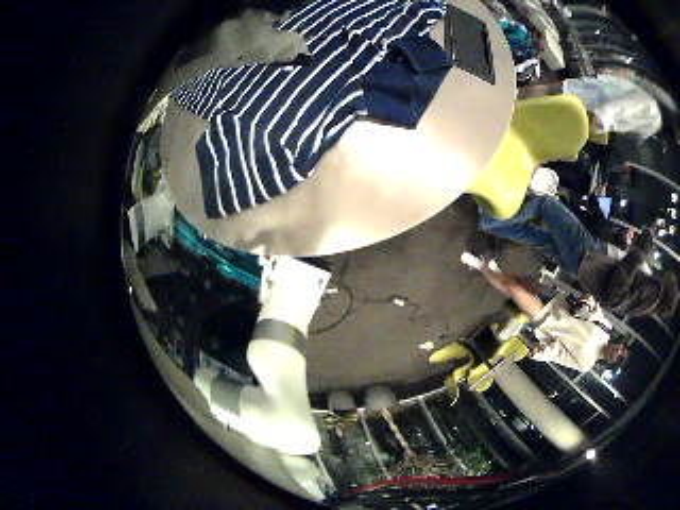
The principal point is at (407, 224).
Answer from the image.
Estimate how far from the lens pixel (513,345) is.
Around 1967 mm.
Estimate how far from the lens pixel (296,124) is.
Around 167 mm.
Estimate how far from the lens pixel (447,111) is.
Around 244 mm.
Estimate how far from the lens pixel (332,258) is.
Around 1028 mm.
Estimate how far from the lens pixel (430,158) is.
Around 260 mm.
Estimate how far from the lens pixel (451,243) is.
Around 1353 mm.
